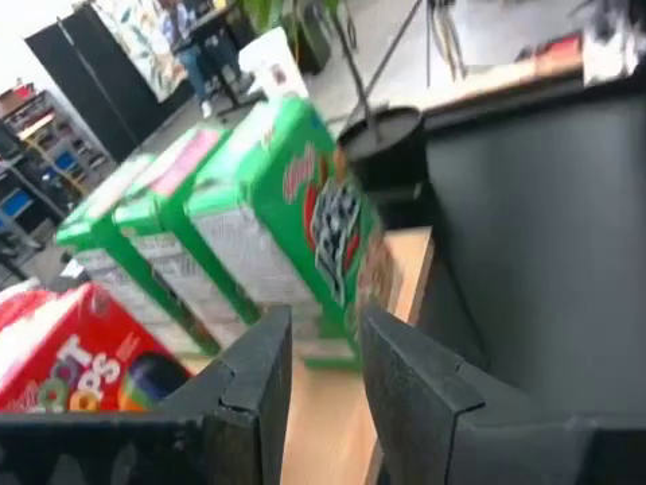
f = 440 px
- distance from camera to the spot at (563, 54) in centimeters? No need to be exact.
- 68 cm
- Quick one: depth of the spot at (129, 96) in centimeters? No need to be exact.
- 500 cm
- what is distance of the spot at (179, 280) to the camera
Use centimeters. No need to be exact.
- 23 cm
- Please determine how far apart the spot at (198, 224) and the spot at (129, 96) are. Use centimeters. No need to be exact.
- 558 cm
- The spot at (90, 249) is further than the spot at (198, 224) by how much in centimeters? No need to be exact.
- 4 cm
